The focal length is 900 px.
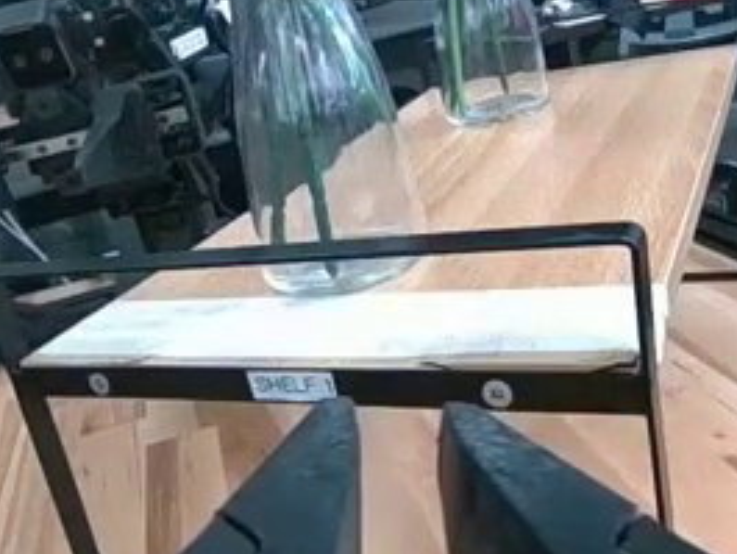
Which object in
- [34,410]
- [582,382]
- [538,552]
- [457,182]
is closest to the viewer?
[538,552]

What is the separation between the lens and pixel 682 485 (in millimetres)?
396

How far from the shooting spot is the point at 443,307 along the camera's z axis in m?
0.25

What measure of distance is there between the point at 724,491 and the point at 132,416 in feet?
1.18

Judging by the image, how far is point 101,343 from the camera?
0.929 ft

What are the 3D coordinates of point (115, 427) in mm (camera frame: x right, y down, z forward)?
(-163, 96, 570)

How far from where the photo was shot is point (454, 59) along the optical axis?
0.50 meters

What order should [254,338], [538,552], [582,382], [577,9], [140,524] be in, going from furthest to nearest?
1. [577,9]
2. [140,524]
3. [254,338]
4. [582,382]
5. [538,552]

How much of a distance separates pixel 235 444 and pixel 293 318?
273mm

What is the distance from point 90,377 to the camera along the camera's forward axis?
0.908 ft

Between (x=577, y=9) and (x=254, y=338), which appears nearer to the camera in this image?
(x=254, y=338)

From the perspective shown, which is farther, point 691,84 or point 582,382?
point 691,84

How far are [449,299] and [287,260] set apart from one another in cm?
5.0

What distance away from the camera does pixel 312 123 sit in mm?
278

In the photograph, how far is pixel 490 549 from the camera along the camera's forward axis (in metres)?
0.08

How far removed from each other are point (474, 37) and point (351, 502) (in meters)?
0.44

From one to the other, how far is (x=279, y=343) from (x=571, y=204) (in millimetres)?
124

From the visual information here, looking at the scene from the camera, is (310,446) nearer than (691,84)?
Yes

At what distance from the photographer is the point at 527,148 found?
411 mm

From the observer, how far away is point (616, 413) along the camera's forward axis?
20.9cm

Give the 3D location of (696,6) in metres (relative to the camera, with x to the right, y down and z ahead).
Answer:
(0.824, -0.680, 2.301)

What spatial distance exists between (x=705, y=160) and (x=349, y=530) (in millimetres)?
301

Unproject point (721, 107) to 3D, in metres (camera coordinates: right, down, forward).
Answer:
(0.158, -0.076, 0.410)
